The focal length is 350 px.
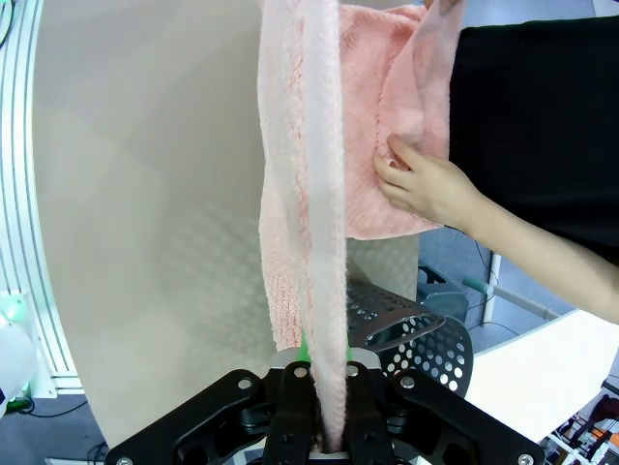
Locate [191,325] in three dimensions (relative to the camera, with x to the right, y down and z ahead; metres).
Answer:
(-0.178, 0.131, 0.494)

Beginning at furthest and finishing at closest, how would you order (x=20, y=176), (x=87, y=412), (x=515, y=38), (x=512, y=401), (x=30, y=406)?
(x=87, y=412), (x=512, y=401), (x=30, y=406), (x=20, y=176), (x=515, y=38)

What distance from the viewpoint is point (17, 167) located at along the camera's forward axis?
1.541 feet

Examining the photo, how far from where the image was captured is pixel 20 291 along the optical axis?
510 mm

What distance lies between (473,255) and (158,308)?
179.7cm

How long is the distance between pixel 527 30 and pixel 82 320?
779mm

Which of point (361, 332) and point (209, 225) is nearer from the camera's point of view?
point (361, 332)

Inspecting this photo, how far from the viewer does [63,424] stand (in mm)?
1326

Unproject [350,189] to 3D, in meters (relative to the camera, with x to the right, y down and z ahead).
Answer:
(0.060, -0.075, 0.525)

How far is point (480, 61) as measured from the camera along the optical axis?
45.3 centimetres

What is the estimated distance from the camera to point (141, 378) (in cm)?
48.4

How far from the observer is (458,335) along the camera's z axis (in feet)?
1.415

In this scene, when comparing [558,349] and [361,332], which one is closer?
[361,332]

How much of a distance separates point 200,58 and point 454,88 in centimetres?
39.5

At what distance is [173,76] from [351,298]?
0.382 metres

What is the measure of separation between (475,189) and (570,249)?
0.532 feet

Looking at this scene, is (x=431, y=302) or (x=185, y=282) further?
(x=431, y=302)

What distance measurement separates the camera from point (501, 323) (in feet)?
6.420

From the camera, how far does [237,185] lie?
472mm

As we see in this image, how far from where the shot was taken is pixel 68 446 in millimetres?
1350

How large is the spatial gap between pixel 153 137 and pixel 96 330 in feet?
0.977

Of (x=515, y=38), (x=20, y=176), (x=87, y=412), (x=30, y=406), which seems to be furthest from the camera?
(x=87, y=412)

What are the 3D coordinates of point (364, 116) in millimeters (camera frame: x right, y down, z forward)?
(81, -185, 507)
